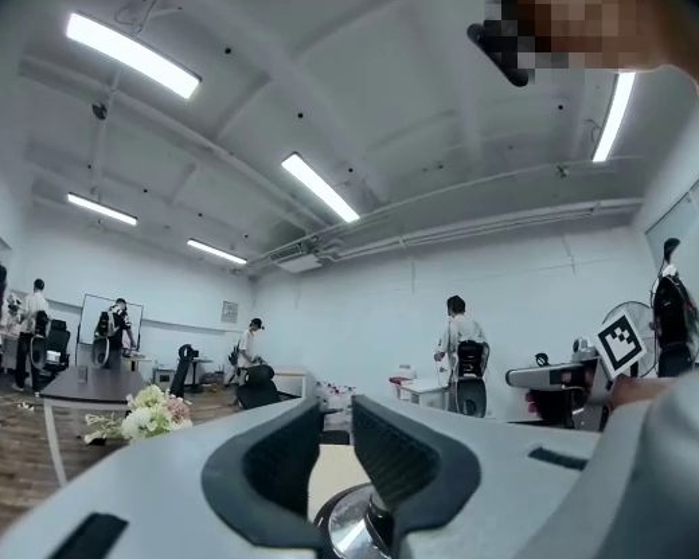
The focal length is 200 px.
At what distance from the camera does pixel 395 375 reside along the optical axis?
10.157 feet

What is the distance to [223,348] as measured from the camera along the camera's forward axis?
184.63 inches

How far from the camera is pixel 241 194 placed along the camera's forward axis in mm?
3136

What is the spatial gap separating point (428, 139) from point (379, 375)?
3.77 meters

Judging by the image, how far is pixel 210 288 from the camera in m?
4.67

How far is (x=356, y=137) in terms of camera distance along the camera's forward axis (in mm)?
2545

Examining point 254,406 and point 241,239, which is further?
point 241,239

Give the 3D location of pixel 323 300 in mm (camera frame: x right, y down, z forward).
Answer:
(-570, 452, 4386)

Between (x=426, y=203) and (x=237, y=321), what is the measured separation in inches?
217.17

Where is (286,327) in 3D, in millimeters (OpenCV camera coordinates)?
(-1515, 1152, 4699)

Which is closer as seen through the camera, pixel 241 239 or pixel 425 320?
pixel 425 320

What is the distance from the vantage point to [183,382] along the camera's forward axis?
4.772ft

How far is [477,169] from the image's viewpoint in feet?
9.85

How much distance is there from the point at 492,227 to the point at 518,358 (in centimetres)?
190.3

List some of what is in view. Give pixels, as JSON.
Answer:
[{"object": "lid", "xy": [355, 535]}]

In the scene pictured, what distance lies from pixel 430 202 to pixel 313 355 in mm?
3752

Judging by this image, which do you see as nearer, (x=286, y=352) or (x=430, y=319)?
(x=430, y=319)

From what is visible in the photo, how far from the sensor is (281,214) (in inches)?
136.02
